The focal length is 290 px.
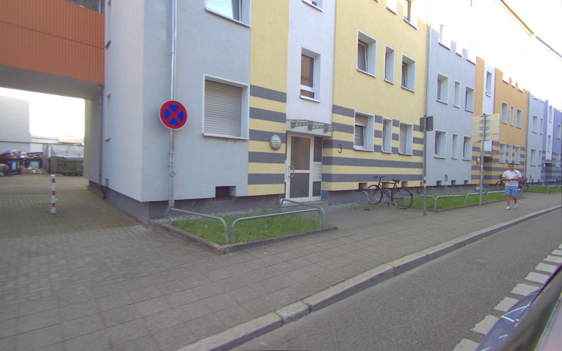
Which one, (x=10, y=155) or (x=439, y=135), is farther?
(x=10, y=155)

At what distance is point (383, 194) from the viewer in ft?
33.3

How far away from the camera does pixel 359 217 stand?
7545 millimetres

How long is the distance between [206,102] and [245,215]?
9.17 feet

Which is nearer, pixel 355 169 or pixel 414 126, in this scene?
pixel 355 169

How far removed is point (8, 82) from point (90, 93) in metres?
2.25

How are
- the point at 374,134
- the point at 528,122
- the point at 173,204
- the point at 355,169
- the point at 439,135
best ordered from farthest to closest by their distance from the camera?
the point at 528,122 > the point at 439,135 > the point at 374,134 > the point at 355,169 > the point at 173,204

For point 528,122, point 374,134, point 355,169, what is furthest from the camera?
point 528,122

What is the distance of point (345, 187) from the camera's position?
10133 mm

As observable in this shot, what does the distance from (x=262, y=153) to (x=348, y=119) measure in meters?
3.85

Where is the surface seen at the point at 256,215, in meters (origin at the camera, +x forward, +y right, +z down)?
(6.53, -0.46, 0.94)

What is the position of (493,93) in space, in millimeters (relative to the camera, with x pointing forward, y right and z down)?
(18845, 14030, -4908)

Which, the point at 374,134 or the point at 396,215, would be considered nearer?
the point at 396,215

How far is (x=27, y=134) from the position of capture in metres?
24.4

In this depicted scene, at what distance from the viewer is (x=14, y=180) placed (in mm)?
16902

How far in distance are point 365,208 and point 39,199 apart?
1033 cm

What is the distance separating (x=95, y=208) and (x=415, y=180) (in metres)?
12.6

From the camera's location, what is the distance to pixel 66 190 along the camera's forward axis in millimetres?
12064

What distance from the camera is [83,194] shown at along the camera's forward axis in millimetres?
10825

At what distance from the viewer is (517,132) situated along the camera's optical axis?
21928 millimetres

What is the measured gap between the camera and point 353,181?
10.4 m

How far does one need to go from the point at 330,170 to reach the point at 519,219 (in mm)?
5700

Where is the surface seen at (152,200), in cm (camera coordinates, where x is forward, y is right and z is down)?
(618, -266, 58)
